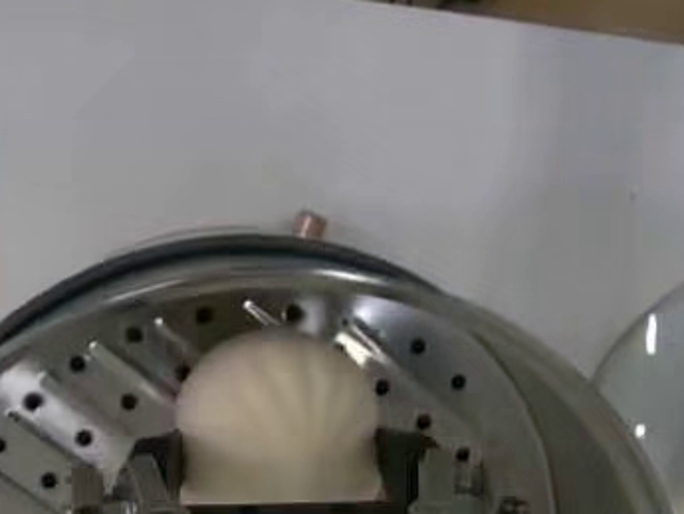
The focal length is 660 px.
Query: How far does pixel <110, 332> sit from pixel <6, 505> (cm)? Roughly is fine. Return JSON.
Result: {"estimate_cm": 8}
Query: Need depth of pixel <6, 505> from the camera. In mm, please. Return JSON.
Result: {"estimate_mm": 241}
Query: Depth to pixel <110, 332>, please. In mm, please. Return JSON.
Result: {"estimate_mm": 242}
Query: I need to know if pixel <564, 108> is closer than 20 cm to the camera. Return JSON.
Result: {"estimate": false}
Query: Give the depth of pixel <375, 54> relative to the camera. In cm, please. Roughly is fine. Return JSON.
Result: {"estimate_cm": 41}
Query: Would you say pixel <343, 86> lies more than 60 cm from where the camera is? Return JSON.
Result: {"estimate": false}
